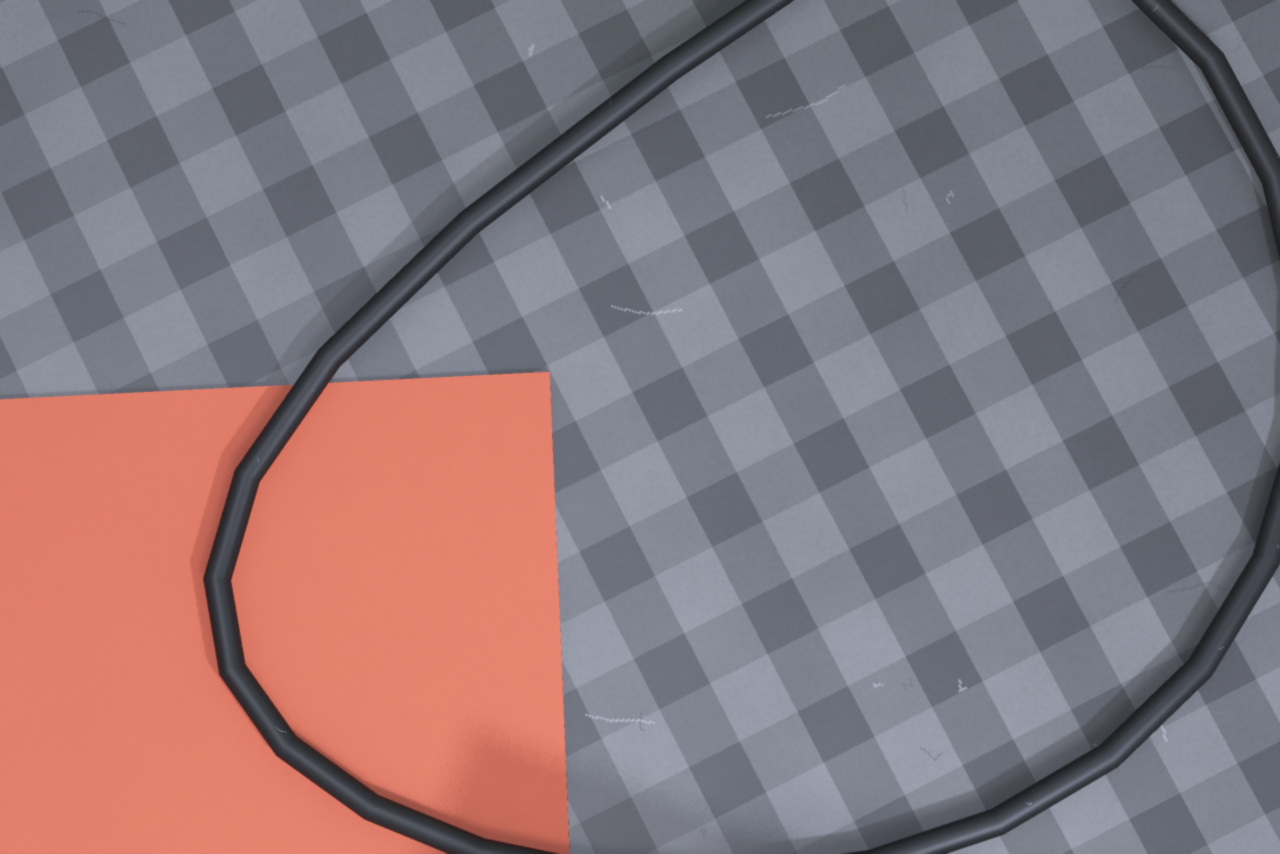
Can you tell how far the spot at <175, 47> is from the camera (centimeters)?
~55.0 centimetres
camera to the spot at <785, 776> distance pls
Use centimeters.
~52.5 centimetres
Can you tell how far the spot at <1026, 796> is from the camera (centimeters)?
~51.7 centimetres
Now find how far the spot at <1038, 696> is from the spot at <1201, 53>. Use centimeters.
~11.5 centimetres
